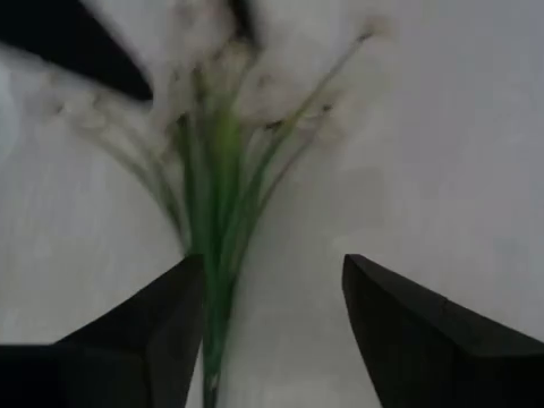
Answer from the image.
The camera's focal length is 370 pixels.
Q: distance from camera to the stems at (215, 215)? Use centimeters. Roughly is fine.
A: About 21 centimetres.
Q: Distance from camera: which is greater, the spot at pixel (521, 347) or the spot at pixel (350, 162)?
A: The spot at pixel (350, 162).
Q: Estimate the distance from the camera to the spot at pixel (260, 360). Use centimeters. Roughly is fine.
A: About 18 centimetres.
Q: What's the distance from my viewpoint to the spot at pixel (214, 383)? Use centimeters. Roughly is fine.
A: About 18 centimetres.
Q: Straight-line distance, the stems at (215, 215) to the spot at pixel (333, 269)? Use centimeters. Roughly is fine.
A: About 7 centimetres.
